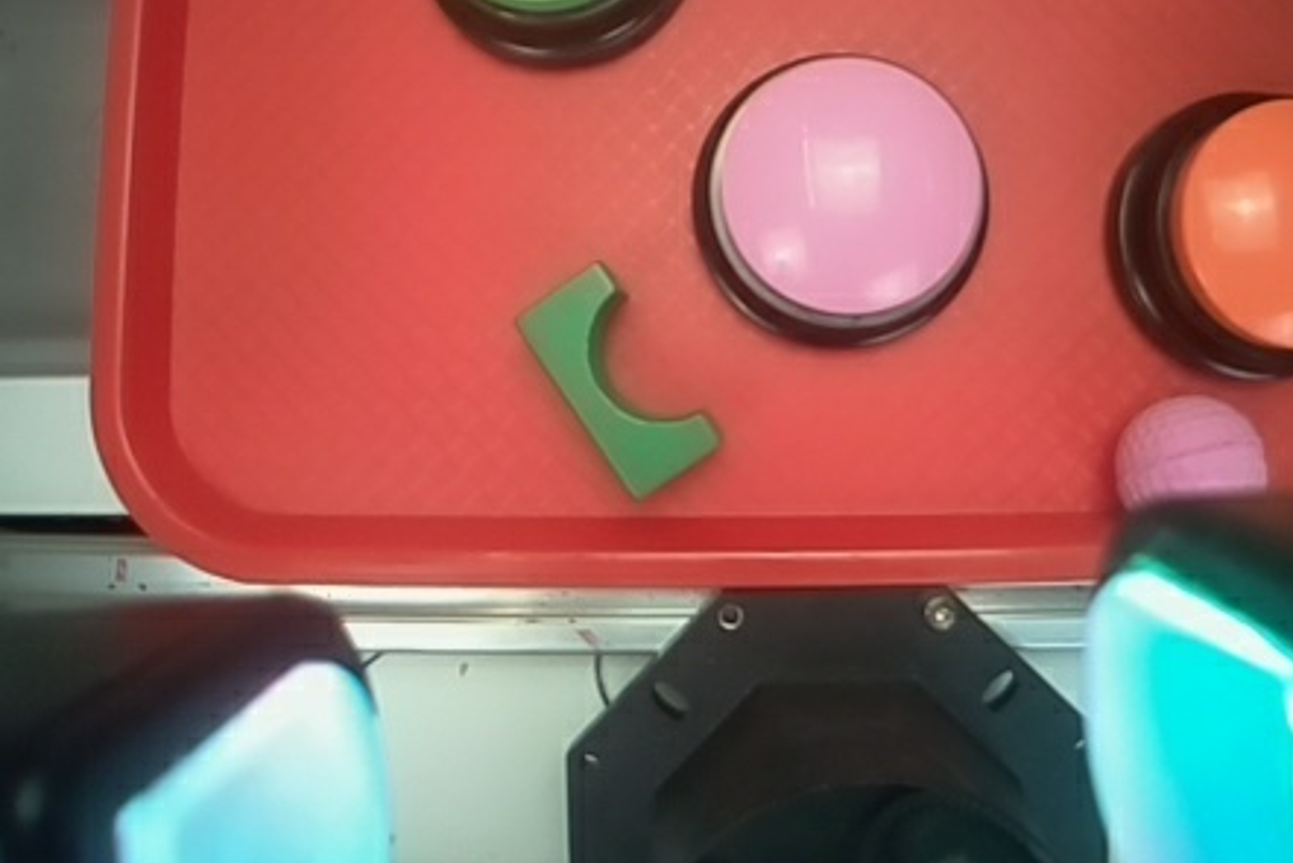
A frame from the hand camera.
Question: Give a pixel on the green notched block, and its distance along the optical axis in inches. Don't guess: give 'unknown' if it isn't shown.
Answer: (595, 399), 10.6 inches

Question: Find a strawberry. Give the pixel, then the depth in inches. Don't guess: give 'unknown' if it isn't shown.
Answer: unknown

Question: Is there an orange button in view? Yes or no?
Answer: Yes

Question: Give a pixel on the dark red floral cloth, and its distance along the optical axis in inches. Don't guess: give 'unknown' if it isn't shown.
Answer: unknown

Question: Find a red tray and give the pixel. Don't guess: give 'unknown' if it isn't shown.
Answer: (244, 437)

